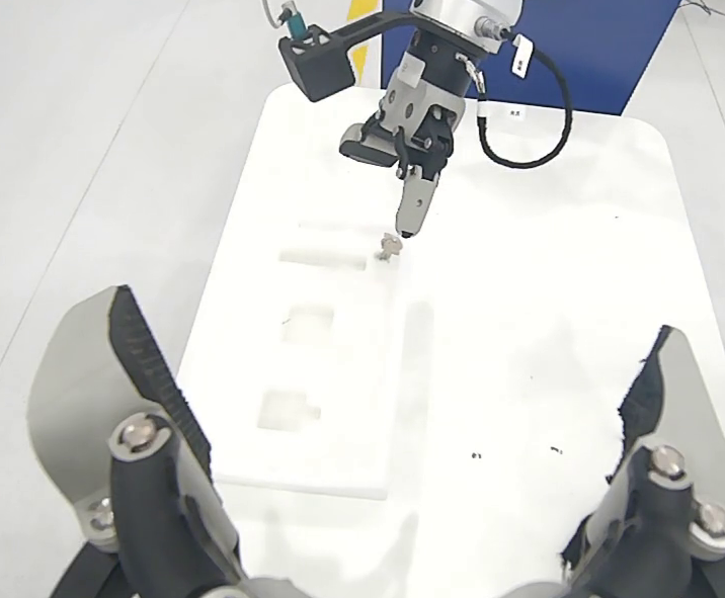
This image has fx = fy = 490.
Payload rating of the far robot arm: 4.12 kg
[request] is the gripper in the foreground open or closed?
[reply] Wide open
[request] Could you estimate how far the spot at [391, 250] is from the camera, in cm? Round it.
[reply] 54
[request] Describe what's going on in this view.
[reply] A camera looks between two gripper fingers at a white table holding a white slab with several shaped recesses. Across the table, another robot arm points its gripper down near a small metallic piece by the slab's edge. A blue panel and a pale tiled floor are visible behind and beside the table.
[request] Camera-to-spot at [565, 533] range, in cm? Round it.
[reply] 42
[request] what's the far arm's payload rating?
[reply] The far arm is rated for 4.12 kg.
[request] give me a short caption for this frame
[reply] Robot arm over a small metallic part on a white table
